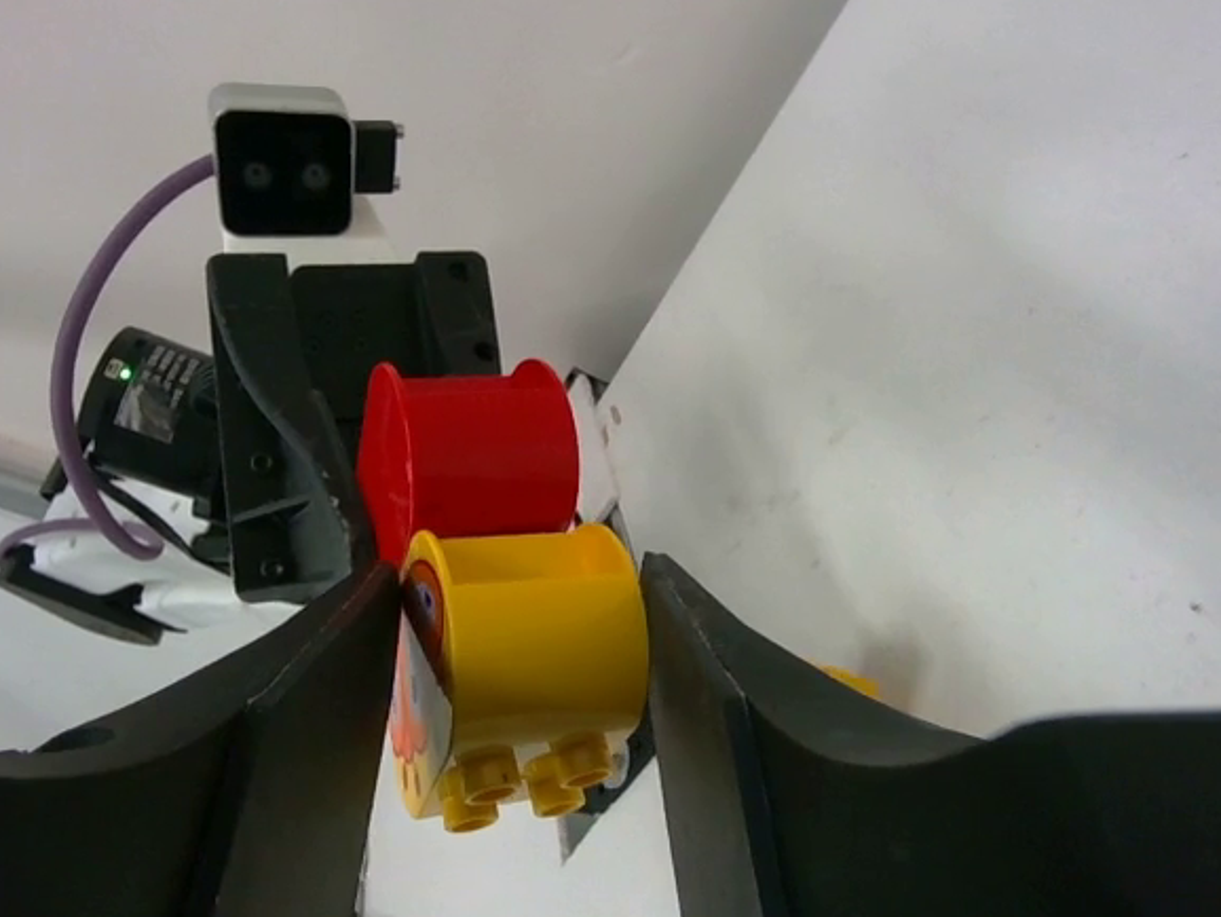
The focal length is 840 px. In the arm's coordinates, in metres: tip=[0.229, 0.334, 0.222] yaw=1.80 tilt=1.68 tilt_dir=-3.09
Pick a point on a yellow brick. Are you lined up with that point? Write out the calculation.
Yellow brick: at (529, 649)
Where the gripper would land if it went straight down: (1202, 851)
Gap right in the picture ~ 0.011 m (measured parallel to the ground, though from here the point appears left of the landing spot)
Gap up in the picture ~ -0.027 m (measured parallel to the ground, though from here the point appears above the landing spot)
Picture right, in the arm's axes = (cos(yaw), sin(yaw)) = (cos(1.80), sin(1.80)) = (-0.227, 0.974)
Picture up, in the arm's axes = (-sin(yaw), cos(yaw)) = (-0.974, -0.227)
Move = gap right * picture right + gap up * picture up = 0.011 * (-0.227, 0.974) + (-0.027) * (-0.974, -0.227) = (0.024, 0.017) m
New position = tip + move = (0.229, 0.334) + (0.024, 0.017) = (0.253, 0.351) m
Distance to move = sqrt(0.024**2 + 0.017**2) = 0.029 m
Lined up (within 0.02 m)? 0.029 >= 0.02, so no
